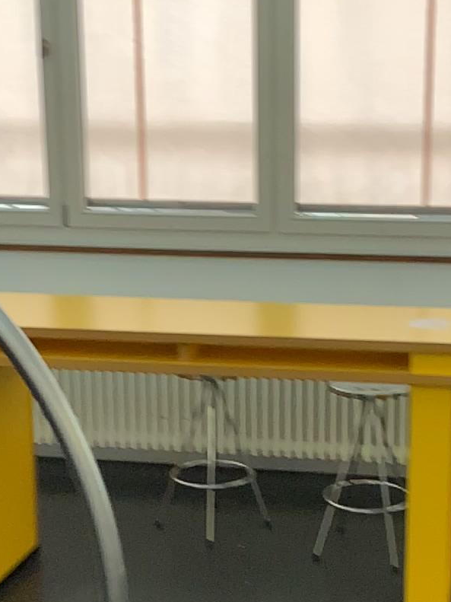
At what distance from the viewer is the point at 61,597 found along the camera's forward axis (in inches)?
149

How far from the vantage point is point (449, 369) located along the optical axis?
10.6 feet

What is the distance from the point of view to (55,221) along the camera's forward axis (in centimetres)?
505

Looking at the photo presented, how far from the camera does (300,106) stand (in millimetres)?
4836

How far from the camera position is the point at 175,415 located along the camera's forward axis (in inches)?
192

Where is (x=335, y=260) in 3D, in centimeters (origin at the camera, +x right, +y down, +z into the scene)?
(44, -16, 485)

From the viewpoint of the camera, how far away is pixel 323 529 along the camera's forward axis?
4285mm

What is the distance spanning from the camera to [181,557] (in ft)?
13.3

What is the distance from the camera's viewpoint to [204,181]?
503cm

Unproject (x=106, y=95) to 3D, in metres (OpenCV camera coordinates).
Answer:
(-0.48, -0.84, 5.07)

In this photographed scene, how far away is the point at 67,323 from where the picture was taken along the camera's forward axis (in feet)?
12.2
